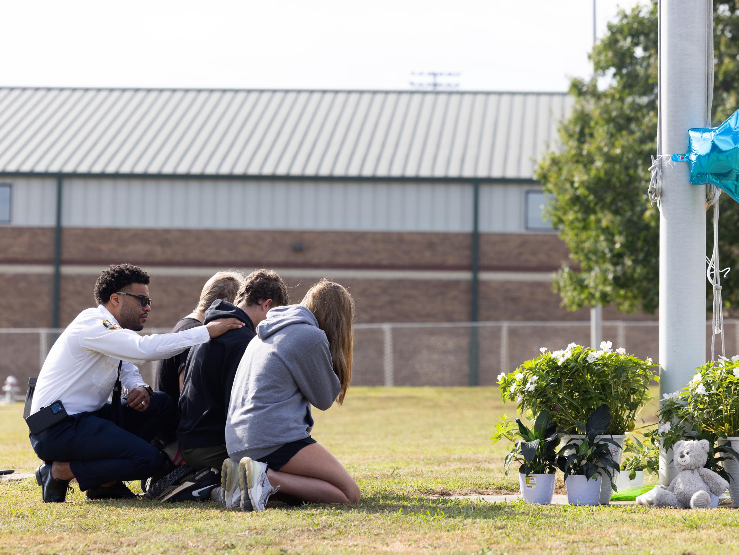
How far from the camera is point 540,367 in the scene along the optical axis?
12.0m

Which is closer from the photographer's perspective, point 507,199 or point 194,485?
point 194,485

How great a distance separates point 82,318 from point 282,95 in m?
52.7

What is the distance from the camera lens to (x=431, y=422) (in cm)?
3468

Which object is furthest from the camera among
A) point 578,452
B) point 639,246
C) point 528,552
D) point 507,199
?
point 507,199

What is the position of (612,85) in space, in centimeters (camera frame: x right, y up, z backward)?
(480, 379, -3537)

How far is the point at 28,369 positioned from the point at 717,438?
41448 millimetres

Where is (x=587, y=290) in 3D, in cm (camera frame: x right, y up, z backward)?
(441, -26, -3612)

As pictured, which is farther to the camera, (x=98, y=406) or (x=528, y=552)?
(x=98, y=406)

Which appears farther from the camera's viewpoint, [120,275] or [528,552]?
[120,275]

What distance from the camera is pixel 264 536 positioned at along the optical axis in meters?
9.32

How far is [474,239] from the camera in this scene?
53446 mm

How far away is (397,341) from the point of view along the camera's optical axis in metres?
49.5

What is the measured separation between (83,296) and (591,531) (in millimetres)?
46503

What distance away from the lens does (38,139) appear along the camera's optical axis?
192ft

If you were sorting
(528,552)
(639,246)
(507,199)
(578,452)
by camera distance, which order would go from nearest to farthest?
(528,552) → (578,452) → (639,246) → (507,199)

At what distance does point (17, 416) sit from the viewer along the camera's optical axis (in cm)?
3818

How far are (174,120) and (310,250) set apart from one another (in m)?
9.48

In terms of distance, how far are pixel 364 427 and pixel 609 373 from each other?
2065 cm

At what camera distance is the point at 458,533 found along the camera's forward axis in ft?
31.3

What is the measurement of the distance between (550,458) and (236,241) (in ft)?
142

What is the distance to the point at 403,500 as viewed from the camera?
12061mm

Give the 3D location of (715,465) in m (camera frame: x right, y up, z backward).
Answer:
(2.19, -1.19, -11.32)
